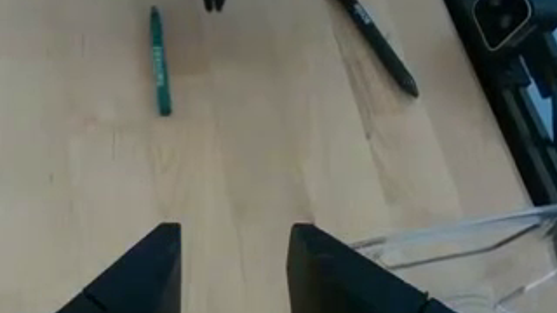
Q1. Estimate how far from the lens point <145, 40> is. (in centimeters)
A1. 38 cm

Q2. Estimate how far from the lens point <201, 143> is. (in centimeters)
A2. 35 cm

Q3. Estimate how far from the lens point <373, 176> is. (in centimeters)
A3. 37 cm

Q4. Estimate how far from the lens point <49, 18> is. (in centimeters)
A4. 38 cm

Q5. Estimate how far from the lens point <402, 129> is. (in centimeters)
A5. 39 cm

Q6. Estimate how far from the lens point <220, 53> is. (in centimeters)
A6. 39 cm

